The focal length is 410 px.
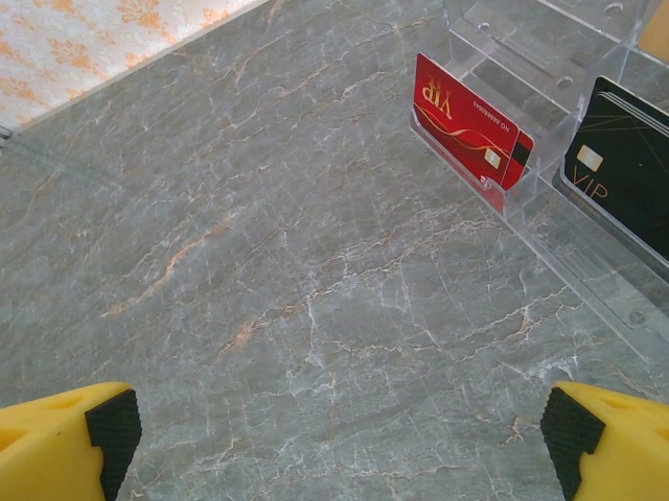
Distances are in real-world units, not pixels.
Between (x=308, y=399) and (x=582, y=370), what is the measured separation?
0.522ft

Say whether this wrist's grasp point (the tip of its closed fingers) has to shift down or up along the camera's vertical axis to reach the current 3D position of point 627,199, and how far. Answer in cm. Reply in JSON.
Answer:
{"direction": "up", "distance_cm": 5.5}

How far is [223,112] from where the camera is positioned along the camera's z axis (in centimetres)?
40.1

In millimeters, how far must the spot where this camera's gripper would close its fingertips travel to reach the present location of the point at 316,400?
181

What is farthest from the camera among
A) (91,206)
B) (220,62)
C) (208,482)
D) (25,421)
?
(91,206)

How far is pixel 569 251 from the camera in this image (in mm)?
216

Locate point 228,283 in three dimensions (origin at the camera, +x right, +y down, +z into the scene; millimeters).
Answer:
(-89, 29, 330)

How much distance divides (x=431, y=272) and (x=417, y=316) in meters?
0.03

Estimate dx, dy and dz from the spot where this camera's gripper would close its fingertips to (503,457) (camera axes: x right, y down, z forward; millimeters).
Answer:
(82, 71, 111)

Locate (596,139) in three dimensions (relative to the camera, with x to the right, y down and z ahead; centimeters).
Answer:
(11.0, -4.6, 17.3)

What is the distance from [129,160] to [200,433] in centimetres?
31.5

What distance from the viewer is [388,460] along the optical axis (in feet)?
0.76

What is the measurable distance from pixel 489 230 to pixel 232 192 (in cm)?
22.1

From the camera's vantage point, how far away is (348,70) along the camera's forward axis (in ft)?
1.10

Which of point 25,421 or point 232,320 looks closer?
point 25,421

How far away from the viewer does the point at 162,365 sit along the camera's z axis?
1.110 feet

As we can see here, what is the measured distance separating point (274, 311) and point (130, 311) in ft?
0.55

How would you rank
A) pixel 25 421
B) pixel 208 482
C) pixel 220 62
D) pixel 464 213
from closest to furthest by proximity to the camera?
pixel 25 421 < pixel 464 213 < pixel 208 482 < pixel 220 62

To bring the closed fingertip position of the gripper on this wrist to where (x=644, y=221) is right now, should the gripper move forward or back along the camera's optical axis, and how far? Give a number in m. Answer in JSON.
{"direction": "forward", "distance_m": 0.075}

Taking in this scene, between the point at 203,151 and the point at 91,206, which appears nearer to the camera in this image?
the point at 203,151

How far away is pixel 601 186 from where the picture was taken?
0.591 ft

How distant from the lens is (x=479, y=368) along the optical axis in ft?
0.73

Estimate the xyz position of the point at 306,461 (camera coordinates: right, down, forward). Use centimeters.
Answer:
(-2.0, 13.4, 25.3)

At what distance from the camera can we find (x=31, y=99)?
24.57 inches

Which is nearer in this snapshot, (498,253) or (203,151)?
(498,253)

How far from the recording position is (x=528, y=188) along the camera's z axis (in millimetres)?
220

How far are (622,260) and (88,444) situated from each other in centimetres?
23.0
